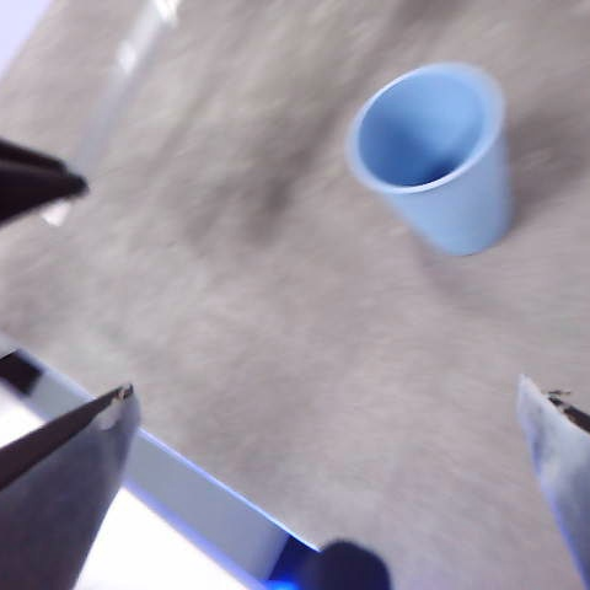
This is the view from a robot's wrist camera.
[INFO] the cup vertical offset from gripper line, tool frame: Up 29 millimeters.
[INFO] jaw tips to the cup forward along the gripper's pointing direction: 265 millimeters.
[INFO] L/R of the cup w.r.t. gripper: Right.
